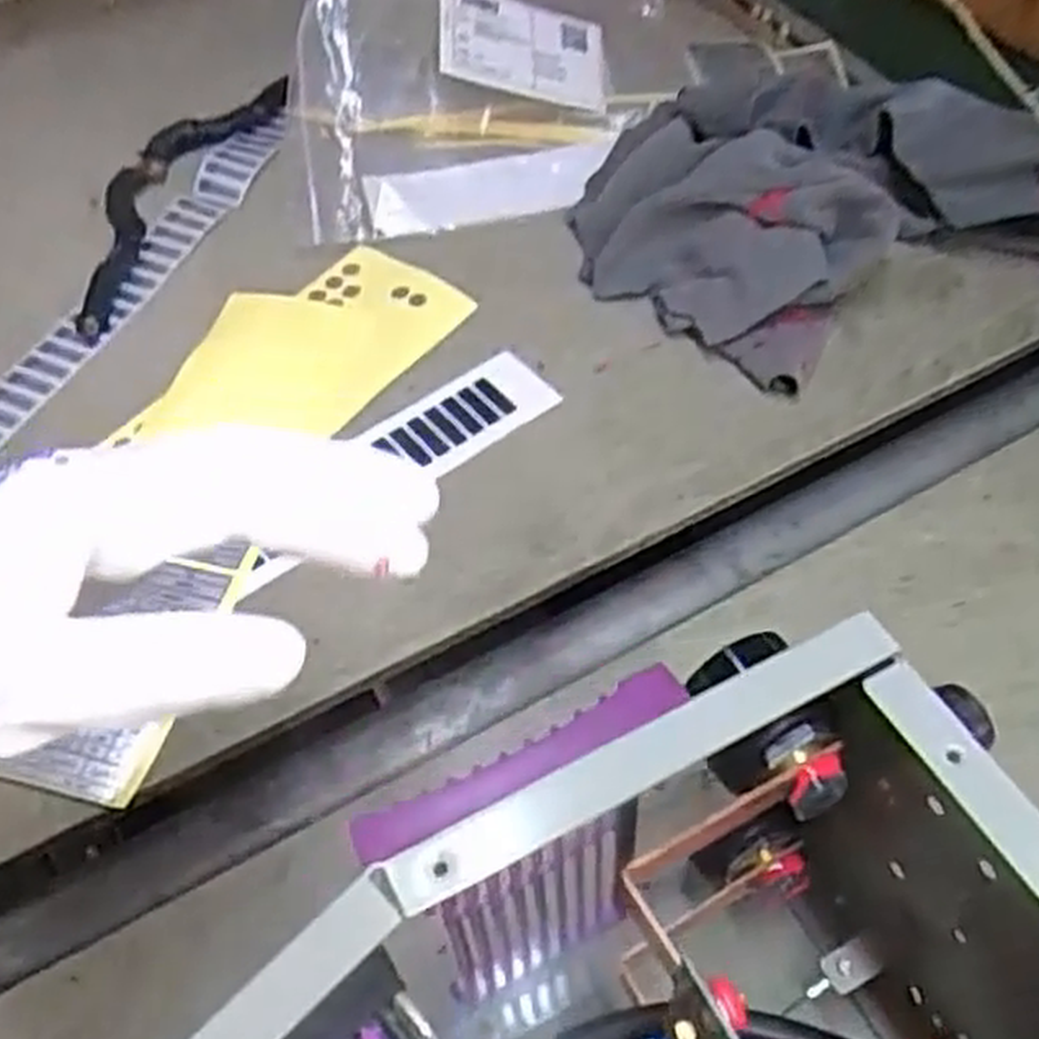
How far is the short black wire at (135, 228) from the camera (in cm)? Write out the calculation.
Edge pixels: (288, 76), (79, 336)
Physical size ≈ 19.3 cm
Size in pixels = √((288 − 79)² + (336 − 76)²) = 334 px
Focal length ≈ 1100 px
Distance from the camera = focal length × physical size / size in pixels = 1100 × 19.3 / 334 = 63.6 cm
